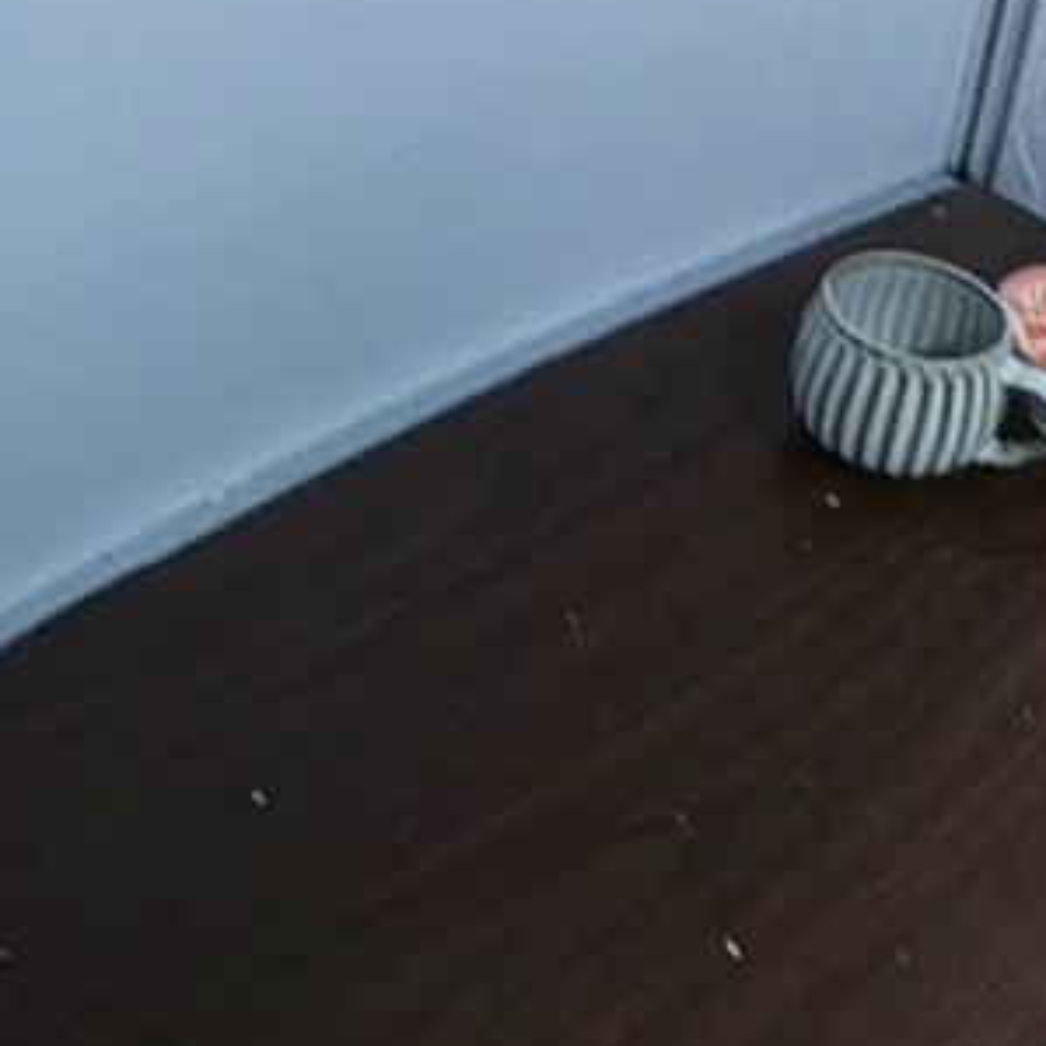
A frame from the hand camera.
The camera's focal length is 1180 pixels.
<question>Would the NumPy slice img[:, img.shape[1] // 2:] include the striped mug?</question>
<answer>yes</answer>
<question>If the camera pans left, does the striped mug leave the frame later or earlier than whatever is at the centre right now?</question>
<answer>earlier</answer>
